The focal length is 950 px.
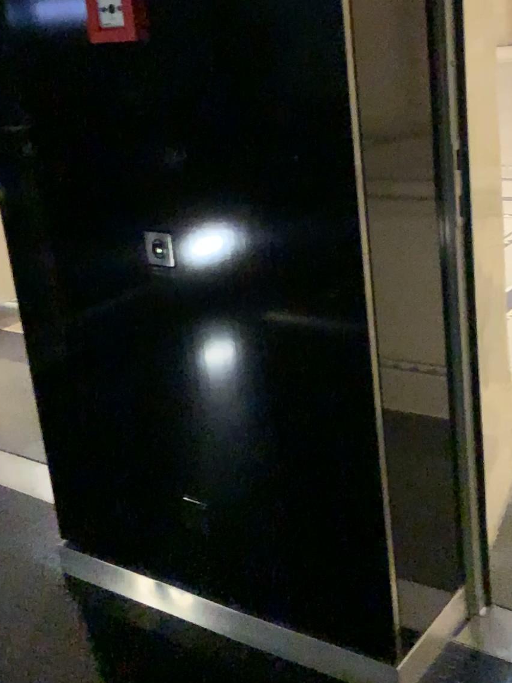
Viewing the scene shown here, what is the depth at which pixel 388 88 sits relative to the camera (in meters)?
1.73

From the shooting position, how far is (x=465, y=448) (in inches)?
85.1

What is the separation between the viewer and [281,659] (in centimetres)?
224

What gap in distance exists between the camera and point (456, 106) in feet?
6.22

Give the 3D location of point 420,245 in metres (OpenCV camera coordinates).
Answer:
(0.33, -0.19, 1.87)

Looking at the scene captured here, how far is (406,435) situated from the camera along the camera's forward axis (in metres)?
1.93

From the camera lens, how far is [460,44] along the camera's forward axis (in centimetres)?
196

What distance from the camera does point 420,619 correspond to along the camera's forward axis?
203cm

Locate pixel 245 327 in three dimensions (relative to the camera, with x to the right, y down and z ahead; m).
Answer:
(-0.02, -0.03, 2.00)

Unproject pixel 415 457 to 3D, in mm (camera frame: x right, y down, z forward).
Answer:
(326, 235, 1952)

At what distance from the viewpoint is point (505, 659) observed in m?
2.14

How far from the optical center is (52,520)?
9.64 ft
